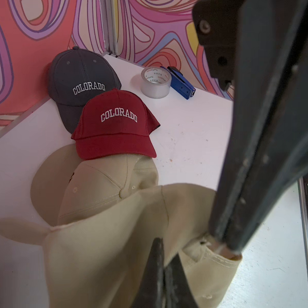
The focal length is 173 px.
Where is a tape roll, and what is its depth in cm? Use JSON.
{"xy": [154, 83], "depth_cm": 56.8}
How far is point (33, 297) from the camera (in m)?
0.257
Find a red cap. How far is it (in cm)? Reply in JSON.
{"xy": [117, 125], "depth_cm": 36.0}
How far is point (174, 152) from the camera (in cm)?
44.3
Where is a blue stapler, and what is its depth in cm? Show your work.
Location: (181, 83)
Edges: (166, 68), (191, 96)
Apparent size = sqrt((191 - 166)^2 + (96 - 68)^2) = 38 px
Physical size ≈ 13.2 cm
Depth = focal length * physical size / apparent size = 173 * 13.2 / 38 = 60.1 cm
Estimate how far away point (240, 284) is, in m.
0.303
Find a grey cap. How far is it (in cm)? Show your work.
Location: (79, 80)
Edges: (55, 102), (103, 58)
Apparent size = sqrt((103 - 55)^2 + (102 - 58)^2) = 65 px
Physical size ≈ 17.0 cm
Depth = focal length * physical size / apparent size = 173 * 17.0 / 65 = 45.2 cm
